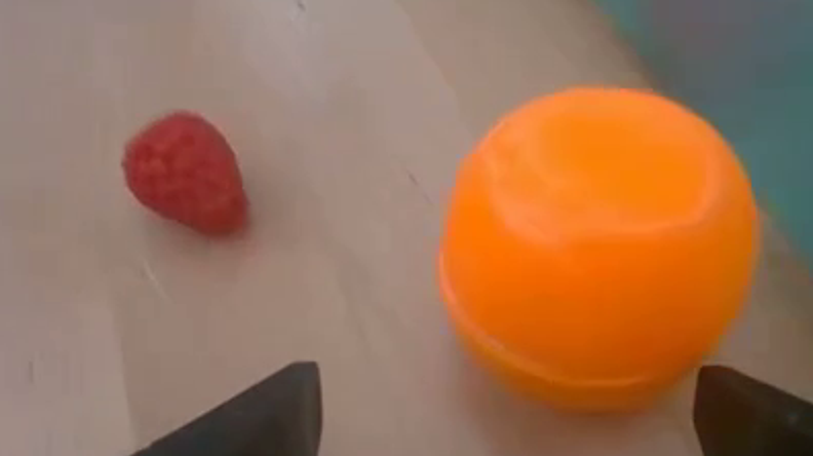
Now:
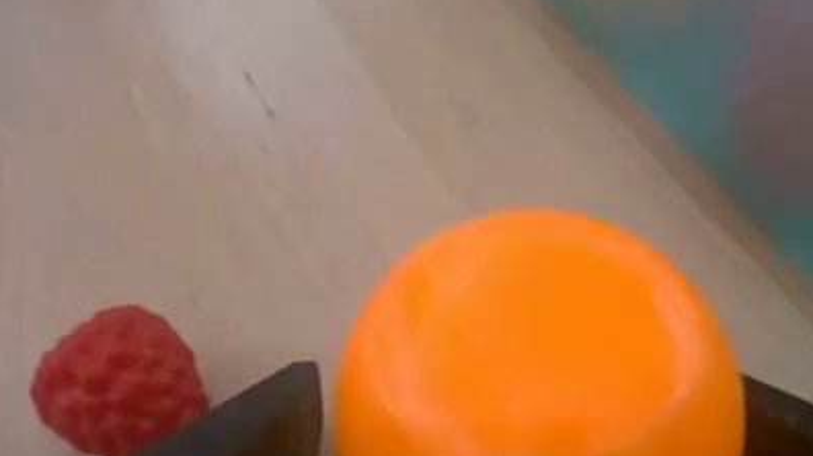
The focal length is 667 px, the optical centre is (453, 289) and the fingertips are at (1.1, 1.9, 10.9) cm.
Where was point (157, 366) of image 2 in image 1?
[207, 152]
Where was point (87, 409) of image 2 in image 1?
[160, 174]
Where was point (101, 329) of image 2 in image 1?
[170, 122]
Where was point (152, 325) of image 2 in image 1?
[205, 126]
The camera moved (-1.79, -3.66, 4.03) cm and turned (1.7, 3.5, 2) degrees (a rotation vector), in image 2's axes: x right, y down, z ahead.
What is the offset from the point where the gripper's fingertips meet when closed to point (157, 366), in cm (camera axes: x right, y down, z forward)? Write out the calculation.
In image 1: (207, 152)
Lens distortion: small
Without the rotation = (207, 152) rotated by (-1.7, -3.5, -2) degrees = (157, 179)
Disparity in y = 179 - 366 = -187 px
Pixels from centre = 179 - 289 = -110 px
Depth = (focal length * move down - pixels from centre * move ahead) / disparity = (667 * (-3.66) - (-110) * 4.03) / (-187) = (-2441.22 - (-443.3)) / (-187) = -1997.92 / (-187) = 10.7 cm
Right of the camera = (x - centre x) * depth / focal length = (157 - 453) * 10.7 / 667 = -4.7 cm
Down from the camera = (y - centre y) * depth / focal length = (366 - 289) * 10.7 / 667 = 1.2 cm
From the fingertips = (right, down, depth) - fingertips = (-4.7, 1.2, 10.7) - (1.1, 1.9, 10.9) = (-5.8, -0.7, -0.2) cm
Is that point where the fingertips would close? no
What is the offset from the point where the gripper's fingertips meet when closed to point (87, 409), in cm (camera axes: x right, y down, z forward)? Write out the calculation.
In image 1: (160, 174)
Lens distortion: small
Without the rotation = (160, 174) rotated by (-1.7, -3.5, -2) degrees = (108, 202)
Disparity in y = 202 - 409 = -207 px
Pixels from centre = 202 - 289 = -87 px
Depth = (focal length * move down - pixels from centre * move ahead) / disparity = (667 * (-3.66) - (-87) * 4.03) / (-207) = (-2441.22 - (-350.61)) / (-207) = -2090.61 / (-207) = 10.1 cm
Right of the camera = (x - centre x) * depth / focal length = (87 - 453) * 10.1 / 667 = -5.5 cm
Down from the camera = (y - centre y) * depth / focal length = (409 - 289) * 10.1 / 667 = 1.8 cm
From the fingertips = (right, down, depth) - fingertips = (-5.5, 1.8, 10.1) - (1.1, 1.9, 10.9) = (-6.6, -0.1, -0.8) cm
Is that point where the fingertips would close? no
